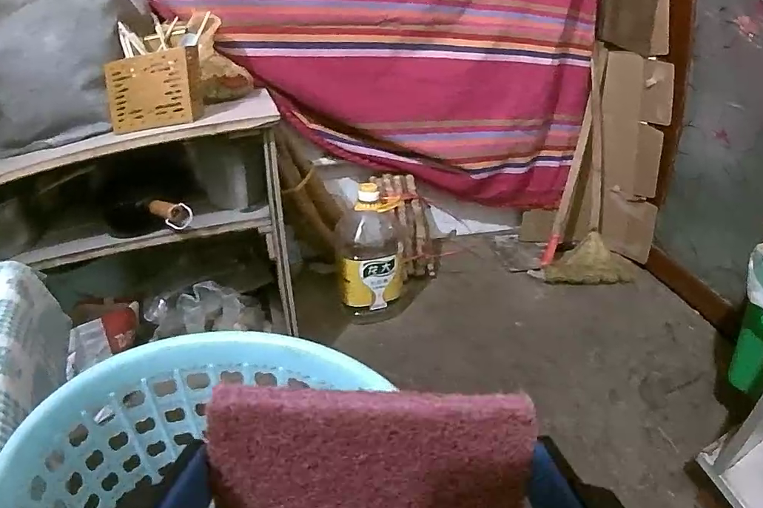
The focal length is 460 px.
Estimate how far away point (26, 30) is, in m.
0.513
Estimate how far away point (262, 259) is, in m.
1.039
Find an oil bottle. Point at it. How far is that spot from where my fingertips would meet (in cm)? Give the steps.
Where the fingertips would meet: at (371, 441), depth ≈ 12.9 cm
Oil bottle: at (367, 236), depth ≈ 103.1 cm
Ahead = object depth - fingertip depth = 103.1 - 12.9 = 90.2 cm
Right of the fingertips ≈ -0.1 cm
Down from the fingertips ≈ -21.9 cm
Distance = √(ahead² + right² + down²) = √(90.2² + (-0.1)² + (-21.9)²) = 92.8 cm
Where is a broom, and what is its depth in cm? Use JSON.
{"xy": [589, 262], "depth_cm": 127.1}
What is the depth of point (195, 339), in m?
0.275
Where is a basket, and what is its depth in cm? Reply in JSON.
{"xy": [153, 89], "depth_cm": 61.1}
